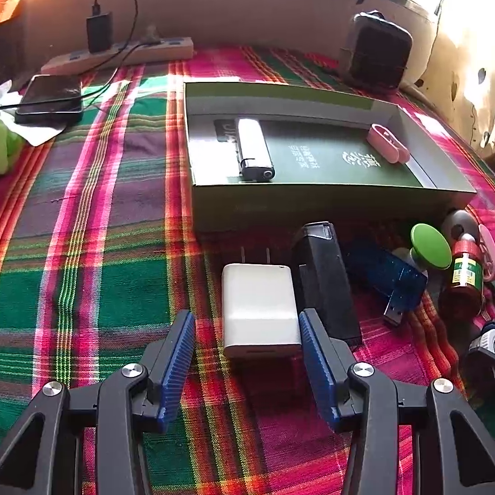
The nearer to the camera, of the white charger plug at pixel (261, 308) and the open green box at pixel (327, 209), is the white charger plug.
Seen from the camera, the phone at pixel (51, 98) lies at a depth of 8.6 inches.
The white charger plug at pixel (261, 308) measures 1.2 inches across.
